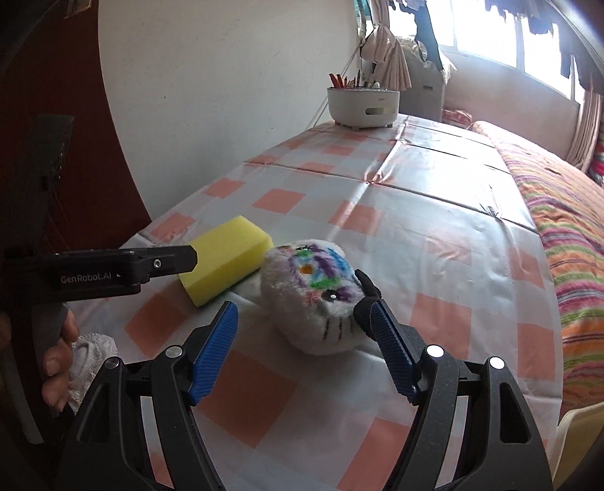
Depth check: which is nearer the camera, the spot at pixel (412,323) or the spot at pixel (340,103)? The spot at pixel (412,323)
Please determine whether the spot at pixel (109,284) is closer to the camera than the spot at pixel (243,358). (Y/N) Y
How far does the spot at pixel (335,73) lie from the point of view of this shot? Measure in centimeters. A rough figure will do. Around 96 centimetres
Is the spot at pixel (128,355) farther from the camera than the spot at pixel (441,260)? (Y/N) N
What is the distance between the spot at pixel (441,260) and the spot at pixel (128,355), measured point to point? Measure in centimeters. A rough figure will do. Around 32 centimetres
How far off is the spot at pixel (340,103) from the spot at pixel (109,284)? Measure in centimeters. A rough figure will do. Around 64 centimetres
